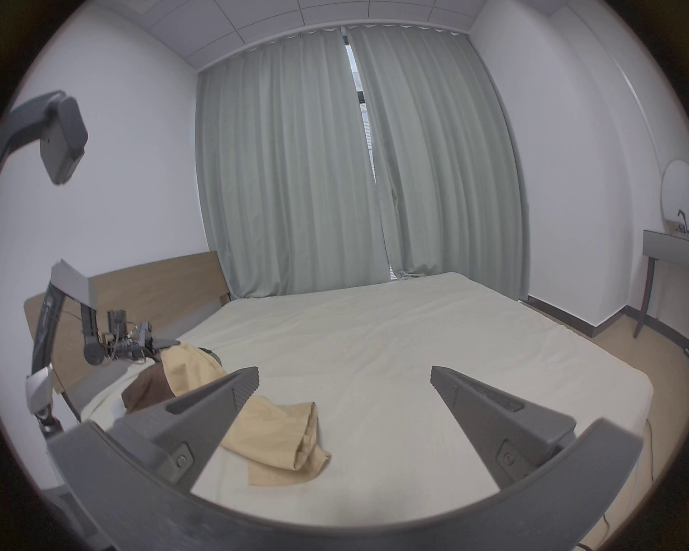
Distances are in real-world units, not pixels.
**Question:** How distant is pixel (262,230) from pixel (218,137)?
**Answer:** 0.98 meters.

**Question:** If I'm looking through this camera, how far away is pixel (336,308)?
**Answer:** 1.07 meters.

**Question:** Order pixel (483,398) and pixel (262,230) by distance to the camera: which is closest?
**Answer:** Pixel (483,398).

**Question:** What is the depth value of pixel (218,137)?
**Answer:** 1.20 meters.

**Question:** What's the distance to pixel (200,240) from the camera position?
**Answer:** 1.35 meters.

**Question:** Estimate depth: pixel (343,227).
**Answer:** 1.38 meters.

